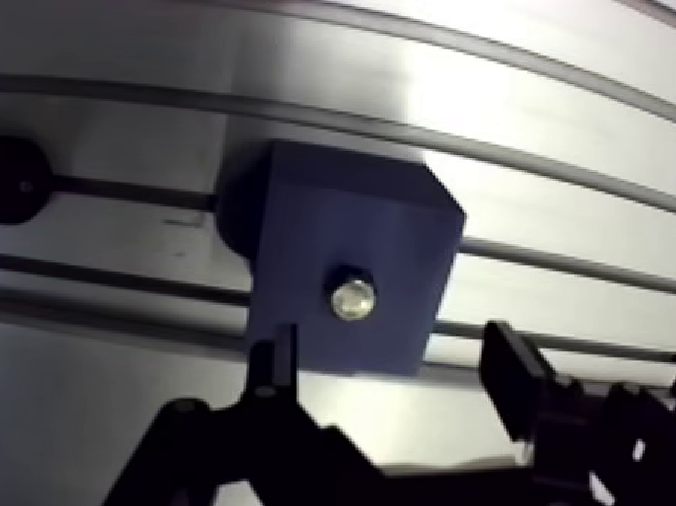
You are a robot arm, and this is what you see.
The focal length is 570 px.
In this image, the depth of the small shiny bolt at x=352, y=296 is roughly 21.0 cm.
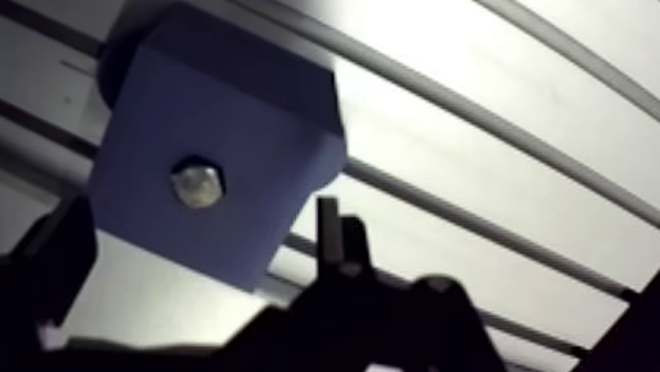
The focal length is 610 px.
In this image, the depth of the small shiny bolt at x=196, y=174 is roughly 20.3 cm.
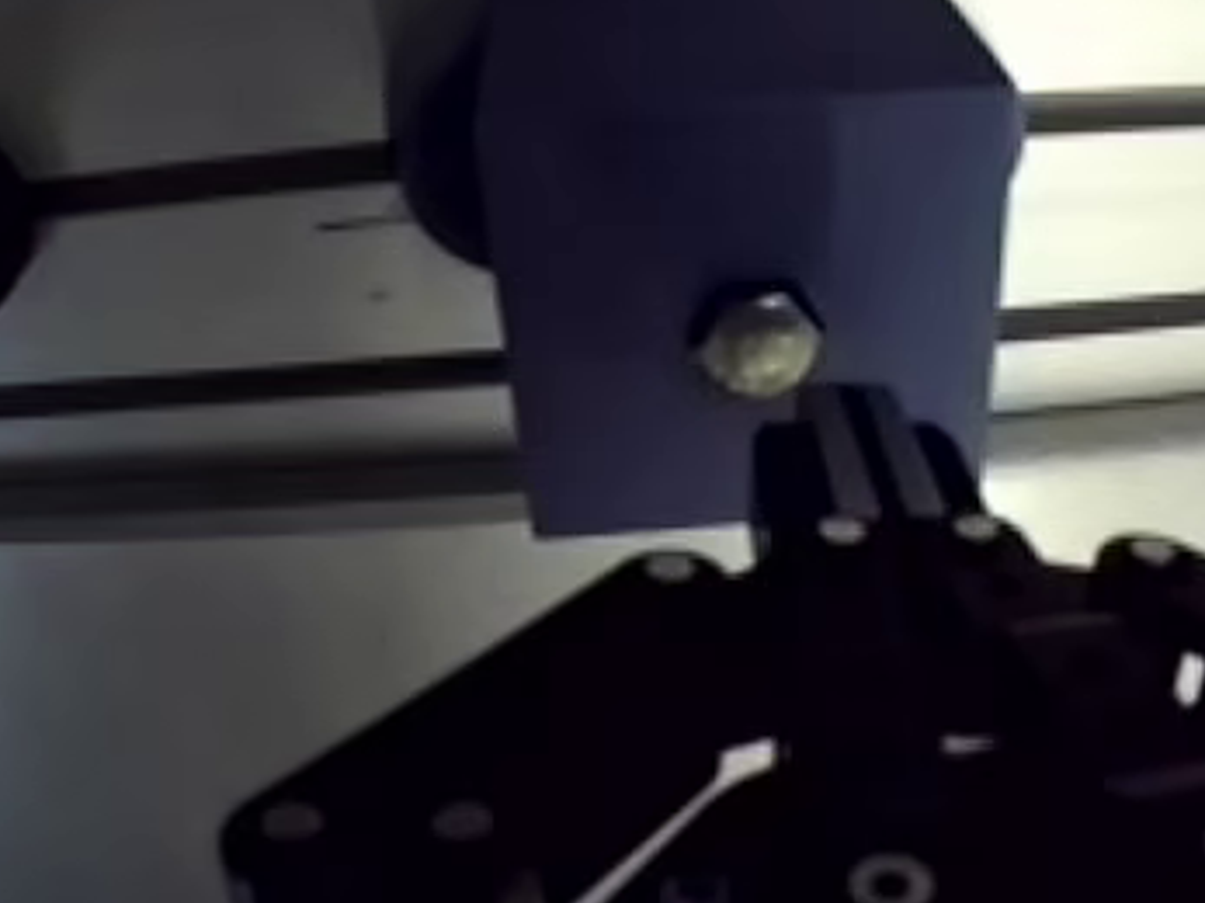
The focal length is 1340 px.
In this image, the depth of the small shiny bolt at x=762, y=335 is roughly 19.0 cm.
